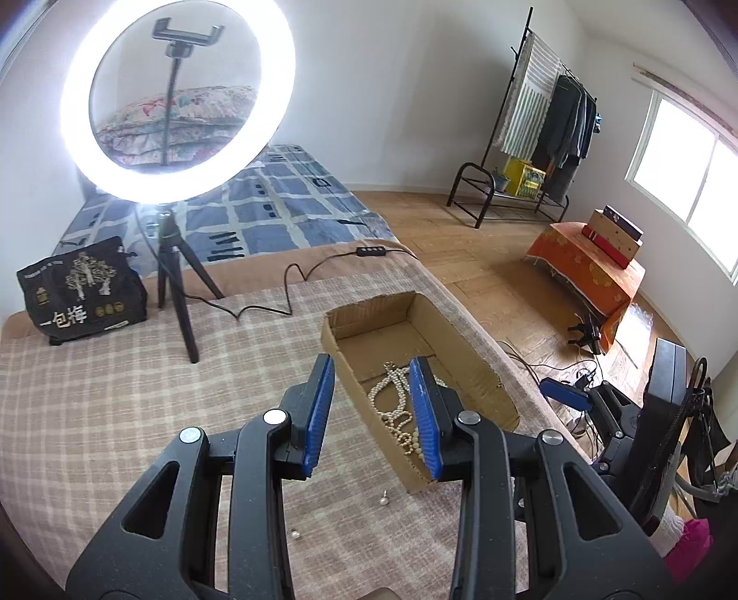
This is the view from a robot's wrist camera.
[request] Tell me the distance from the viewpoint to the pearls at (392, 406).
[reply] around 35.3 cm
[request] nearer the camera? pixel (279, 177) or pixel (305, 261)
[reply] pixel (305, 261)
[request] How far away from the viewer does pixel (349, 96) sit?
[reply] around 135.0 cm
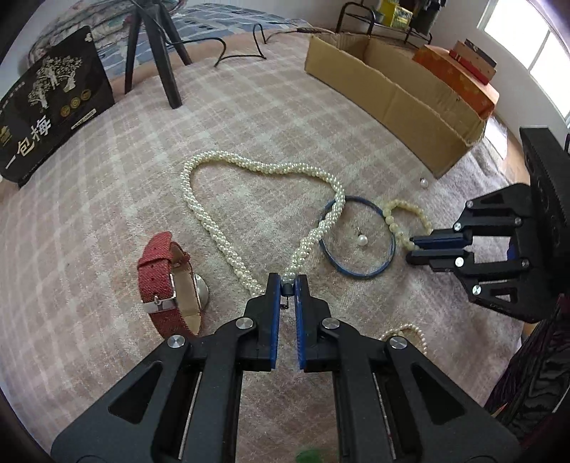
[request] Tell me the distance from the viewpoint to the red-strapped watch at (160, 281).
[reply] around 9.0 cm
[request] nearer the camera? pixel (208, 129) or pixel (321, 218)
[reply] pixel (321, 218)
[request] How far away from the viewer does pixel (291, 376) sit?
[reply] around 12.1 cm
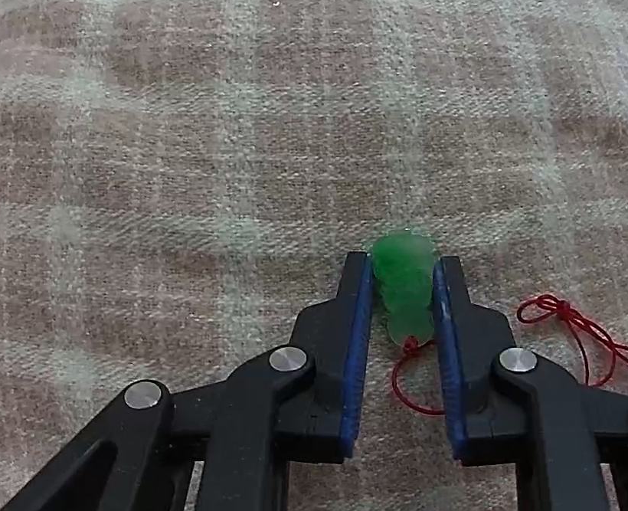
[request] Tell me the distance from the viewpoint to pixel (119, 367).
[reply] around 11.6 cm
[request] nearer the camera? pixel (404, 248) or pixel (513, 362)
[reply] pixel (513, 362)
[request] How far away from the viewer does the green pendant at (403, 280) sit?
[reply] around 12.1 cm
